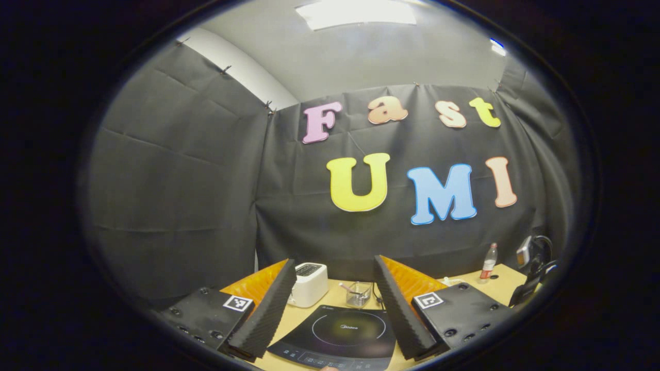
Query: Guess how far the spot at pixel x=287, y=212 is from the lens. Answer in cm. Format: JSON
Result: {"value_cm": 93.3}
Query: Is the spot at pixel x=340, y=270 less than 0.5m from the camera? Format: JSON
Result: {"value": false}
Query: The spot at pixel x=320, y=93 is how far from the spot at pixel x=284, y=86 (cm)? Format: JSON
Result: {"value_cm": 70.6}
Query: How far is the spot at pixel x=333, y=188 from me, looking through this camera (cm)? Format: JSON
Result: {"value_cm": 88.6}
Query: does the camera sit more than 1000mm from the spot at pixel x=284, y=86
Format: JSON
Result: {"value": true}
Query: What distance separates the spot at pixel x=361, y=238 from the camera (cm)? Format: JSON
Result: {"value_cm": 78.5}
